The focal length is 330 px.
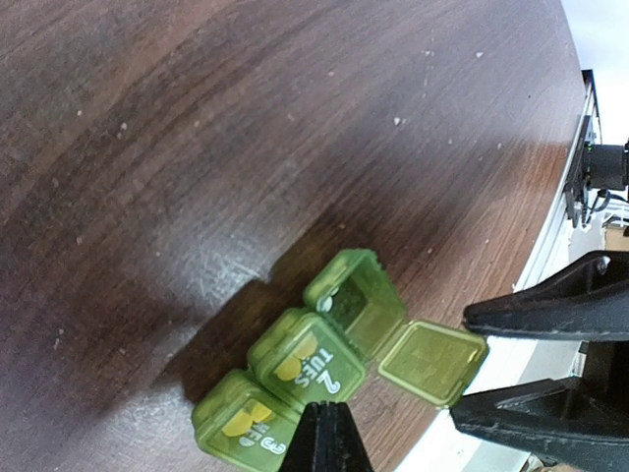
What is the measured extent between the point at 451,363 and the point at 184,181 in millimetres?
102

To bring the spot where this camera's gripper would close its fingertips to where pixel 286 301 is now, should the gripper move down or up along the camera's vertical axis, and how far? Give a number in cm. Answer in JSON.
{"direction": "up", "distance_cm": 3.2}

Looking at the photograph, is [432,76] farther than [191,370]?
Yes

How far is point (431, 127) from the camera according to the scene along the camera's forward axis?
0.511 ft

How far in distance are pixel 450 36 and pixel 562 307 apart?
163 millimetres

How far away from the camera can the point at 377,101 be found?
0.133 meters

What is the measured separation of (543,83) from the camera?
0.830ft

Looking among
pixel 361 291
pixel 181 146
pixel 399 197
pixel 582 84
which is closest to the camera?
pixel 181 146

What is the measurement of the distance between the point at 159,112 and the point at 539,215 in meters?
0.308

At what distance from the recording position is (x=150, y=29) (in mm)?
78

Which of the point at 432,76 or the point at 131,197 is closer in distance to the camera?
the point at 131,197

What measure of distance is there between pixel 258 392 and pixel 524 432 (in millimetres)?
82

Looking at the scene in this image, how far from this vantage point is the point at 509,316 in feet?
0.262

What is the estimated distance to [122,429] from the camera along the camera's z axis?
0.090 meters

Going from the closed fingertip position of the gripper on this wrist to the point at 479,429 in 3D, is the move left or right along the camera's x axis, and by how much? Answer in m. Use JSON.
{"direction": "right", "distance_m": 0.046}

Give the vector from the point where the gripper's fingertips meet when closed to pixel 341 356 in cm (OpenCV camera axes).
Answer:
(0.5, -1.5, 1.7)

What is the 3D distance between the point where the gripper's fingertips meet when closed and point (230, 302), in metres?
0.050

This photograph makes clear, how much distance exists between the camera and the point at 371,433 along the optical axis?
16.7 centimetres

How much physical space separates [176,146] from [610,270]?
0.521 feet

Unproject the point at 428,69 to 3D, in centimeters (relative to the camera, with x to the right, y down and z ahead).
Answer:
(5.5, -9.2, 15.0)

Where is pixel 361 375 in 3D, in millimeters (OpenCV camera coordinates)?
(14, 48, 116)

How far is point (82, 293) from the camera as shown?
80 mm

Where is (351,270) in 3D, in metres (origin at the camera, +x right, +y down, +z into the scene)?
(0.010, 0.009, 0.116)

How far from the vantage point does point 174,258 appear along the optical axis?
96 mm

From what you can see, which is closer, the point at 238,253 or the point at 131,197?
the point at 131,197

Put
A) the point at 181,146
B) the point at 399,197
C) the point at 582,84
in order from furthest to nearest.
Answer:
the point at 582,84 > the point at 399,197 > the point at 181,146
